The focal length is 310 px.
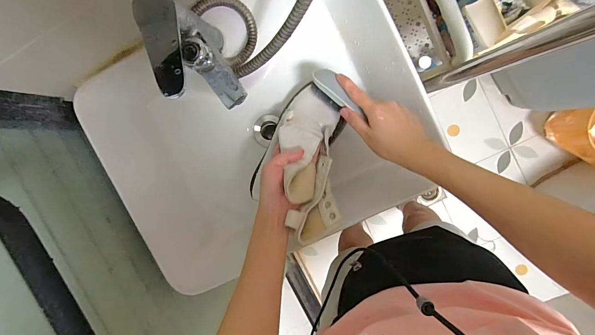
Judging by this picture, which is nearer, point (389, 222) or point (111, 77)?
point (111, 77)

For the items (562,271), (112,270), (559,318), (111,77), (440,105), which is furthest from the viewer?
(440,105)

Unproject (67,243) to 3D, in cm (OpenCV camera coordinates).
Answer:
(-29.7, 9.9, 40.3)

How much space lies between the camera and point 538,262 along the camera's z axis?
0.286m

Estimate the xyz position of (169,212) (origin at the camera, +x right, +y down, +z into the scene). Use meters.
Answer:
(-0.222, 0.079, 0.541)

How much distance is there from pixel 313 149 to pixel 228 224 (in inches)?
9.58

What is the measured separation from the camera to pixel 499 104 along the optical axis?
109.6cm

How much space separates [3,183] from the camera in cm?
36.4

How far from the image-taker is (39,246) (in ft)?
0.987

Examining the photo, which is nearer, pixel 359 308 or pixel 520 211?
pixel 520 211

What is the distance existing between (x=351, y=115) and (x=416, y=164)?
0.356 ft

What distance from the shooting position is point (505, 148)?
1133 mm

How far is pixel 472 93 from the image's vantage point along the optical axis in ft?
3.665

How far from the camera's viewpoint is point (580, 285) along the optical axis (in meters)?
0.259

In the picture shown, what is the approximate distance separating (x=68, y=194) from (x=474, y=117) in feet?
3.974

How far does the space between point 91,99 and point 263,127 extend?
0.270m

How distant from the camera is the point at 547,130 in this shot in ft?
3.363

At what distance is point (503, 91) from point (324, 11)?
2.889 ft

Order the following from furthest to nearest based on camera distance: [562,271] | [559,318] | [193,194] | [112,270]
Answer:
[193,194] > [112,270] > [559,318] > [562,271]

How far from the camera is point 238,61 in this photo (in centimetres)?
41.9

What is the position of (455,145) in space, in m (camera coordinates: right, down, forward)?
(0.593, -0.081, 1.168)

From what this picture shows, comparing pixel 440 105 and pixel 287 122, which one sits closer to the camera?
pixel 287 122

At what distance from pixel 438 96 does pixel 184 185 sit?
97.3 cm
